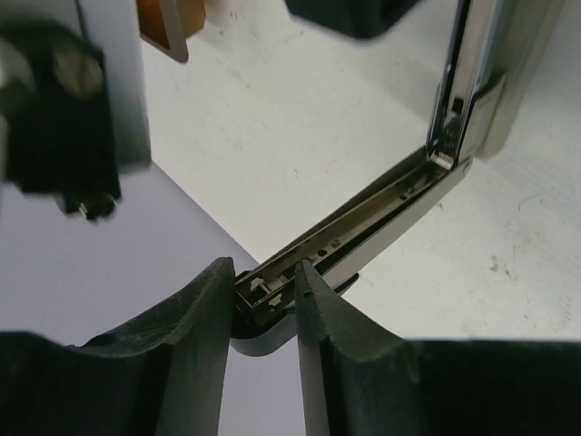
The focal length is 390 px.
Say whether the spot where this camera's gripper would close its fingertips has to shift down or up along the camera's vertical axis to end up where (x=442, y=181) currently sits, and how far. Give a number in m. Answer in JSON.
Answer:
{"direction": "up", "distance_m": 0.036}

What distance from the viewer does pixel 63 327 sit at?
52.5 centimetres

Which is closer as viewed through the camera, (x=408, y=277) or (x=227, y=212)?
(x=408, y=277)

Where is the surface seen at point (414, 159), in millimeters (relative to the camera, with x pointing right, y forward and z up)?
(59, 191, 28)

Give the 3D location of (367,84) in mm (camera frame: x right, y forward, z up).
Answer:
(48, 247, 83)

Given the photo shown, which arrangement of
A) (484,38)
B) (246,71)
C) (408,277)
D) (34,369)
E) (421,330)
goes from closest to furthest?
1. (34,369)
2. (484,38)
3. (246,71)
4. (408,277)
5. (421,330)

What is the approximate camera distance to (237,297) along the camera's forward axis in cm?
13.5

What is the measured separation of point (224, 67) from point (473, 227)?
0.785 feet

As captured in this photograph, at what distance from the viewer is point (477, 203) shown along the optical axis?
9.60 inches

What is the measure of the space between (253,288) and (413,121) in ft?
0.512

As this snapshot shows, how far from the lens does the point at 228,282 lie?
12.4 centimetres

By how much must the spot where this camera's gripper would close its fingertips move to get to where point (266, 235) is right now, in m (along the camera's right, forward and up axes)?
(-0.022, 0.370, -0.005)

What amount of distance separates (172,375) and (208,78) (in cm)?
35.7

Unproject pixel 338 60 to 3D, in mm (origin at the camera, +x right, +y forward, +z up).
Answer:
(30, 250, 100)

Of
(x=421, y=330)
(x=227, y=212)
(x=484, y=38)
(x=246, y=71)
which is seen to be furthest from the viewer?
(x=227, y=212)

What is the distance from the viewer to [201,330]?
0.274 ft

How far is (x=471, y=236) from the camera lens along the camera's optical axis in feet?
0.867

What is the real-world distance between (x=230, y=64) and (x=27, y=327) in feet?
1.486

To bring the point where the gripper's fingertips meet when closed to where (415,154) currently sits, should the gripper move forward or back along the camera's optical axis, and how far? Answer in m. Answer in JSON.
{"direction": "forward", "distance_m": 0.042}

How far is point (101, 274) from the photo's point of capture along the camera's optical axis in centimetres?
57.1

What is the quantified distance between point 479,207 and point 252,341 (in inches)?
7.07

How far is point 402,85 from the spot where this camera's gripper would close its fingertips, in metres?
0.144

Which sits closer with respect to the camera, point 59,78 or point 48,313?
point 59,78

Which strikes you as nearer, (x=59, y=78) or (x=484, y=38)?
(x=59, y=78)

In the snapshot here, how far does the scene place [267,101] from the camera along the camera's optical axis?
33.0 centimetres

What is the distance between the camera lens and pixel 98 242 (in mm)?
594

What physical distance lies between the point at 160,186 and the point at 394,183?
0.552m
